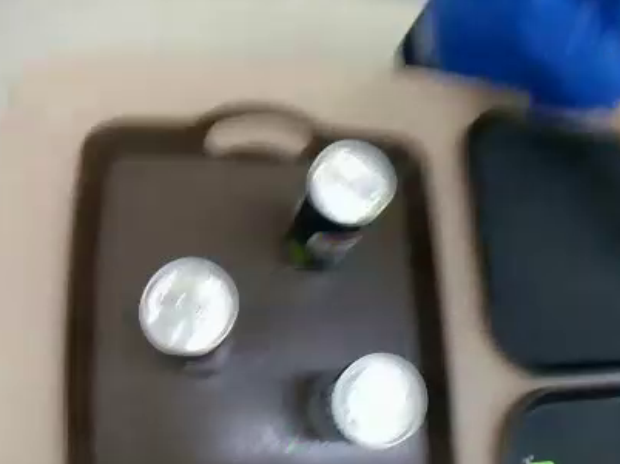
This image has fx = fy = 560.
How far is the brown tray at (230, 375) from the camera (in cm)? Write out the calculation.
Real size ~ 28.3 cm
Endpoints: (68, 385), (442, 364)
Size in the image = sqrt((442 - 68)**2 + (385 - 364)**2) = 375 px
Depth = focal length * real size / size in the image = 560 * 28.3 / 375 = 42.3 cm
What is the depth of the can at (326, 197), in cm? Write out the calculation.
Real size ~ 4.4 cm
Endpoints: (306, 180), (362, 227)
Size in the image = sqrt((362 - 306)**2 + (227 - 180)**2) = 73 px
Depth = focal length * real size / size in the image = 560 * 4.4 / 73 = 33.8 cm
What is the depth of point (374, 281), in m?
0.449
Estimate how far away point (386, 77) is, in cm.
50.6
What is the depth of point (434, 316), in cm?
44.2
